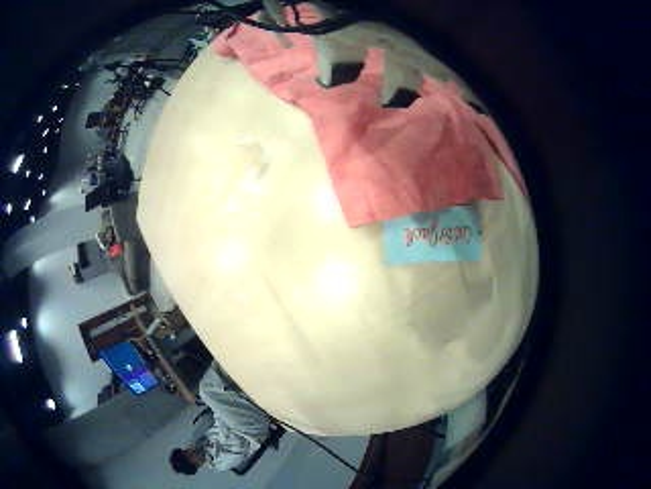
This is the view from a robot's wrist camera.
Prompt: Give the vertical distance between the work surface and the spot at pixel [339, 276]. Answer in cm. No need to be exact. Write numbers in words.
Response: zero centimetres

